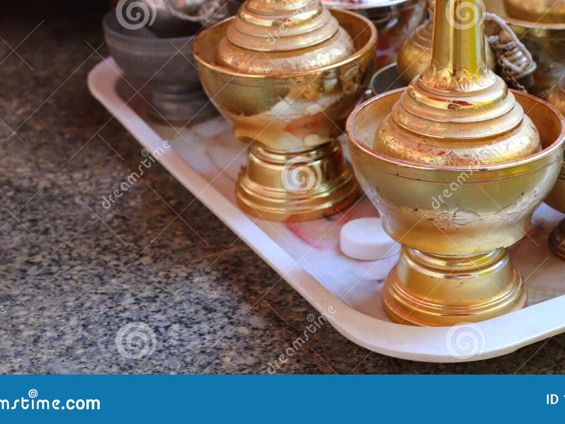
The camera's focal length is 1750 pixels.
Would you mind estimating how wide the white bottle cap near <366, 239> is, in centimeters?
Approx. 2.8 cm.

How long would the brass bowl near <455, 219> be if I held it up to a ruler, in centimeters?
Approx. 10.4 cm.

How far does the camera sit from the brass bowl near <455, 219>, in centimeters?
Approx. 73.7 cm.

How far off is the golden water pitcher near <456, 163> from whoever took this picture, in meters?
Approx. 0.728 m.

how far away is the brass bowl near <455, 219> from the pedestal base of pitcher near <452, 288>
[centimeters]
Approx. 4.4 cm.

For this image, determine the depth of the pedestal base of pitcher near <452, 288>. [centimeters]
Approx. 76.8 cm.

